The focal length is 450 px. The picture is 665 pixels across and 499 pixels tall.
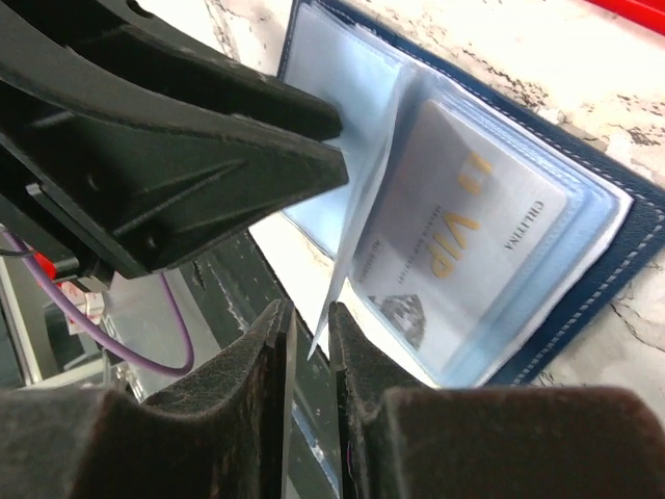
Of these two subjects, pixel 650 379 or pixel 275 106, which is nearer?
pixel 650 379

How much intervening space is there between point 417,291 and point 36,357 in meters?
2.060

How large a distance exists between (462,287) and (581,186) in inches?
2.02

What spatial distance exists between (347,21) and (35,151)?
0.376ft

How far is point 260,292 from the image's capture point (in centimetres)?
29.2

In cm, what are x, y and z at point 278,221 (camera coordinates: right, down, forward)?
(-3.0, -1.5, 25.1)

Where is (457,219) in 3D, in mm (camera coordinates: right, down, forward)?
(42, -10, 152)

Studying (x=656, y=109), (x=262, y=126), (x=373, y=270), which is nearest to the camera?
(x=656, y=109)

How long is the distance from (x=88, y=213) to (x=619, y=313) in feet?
0.511

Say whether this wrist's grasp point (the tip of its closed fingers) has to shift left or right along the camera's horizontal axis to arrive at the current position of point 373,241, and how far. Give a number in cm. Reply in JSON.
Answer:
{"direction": "right", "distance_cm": 2.4}

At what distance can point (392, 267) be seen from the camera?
0.182 metres

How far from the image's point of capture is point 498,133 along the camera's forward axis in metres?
0.135

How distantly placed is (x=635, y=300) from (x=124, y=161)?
0.496 ft

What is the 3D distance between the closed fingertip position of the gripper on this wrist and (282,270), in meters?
0.115

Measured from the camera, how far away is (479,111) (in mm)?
138

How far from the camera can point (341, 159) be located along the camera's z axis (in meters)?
0.153

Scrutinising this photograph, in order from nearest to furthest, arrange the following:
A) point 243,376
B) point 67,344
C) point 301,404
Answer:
point 243,376, point 301,404, point 67,344

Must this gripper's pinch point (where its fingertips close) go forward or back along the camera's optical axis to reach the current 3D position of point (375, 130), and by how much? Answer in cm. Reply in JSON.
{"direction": "forward", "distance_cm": 1.9}

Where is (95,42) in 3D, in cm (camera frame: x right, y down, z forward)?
(-7.5, -6.6, 14.1)

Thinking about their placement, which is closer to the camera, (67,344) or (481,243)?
(481,243)

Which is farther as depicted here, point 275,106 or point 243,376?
point 275,106

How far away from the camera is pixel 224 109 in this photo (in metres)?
0.164

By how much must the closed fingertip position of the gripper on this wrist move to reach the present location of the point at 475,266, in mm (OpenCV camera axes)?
(55, -14, 2)

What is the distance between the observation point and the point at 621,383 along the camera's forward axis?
5.09 inches

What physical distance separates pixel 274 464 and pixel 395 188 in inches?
4.21

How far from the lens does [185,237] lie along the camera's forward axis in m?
0.162

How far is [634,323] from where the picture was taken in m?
0.122
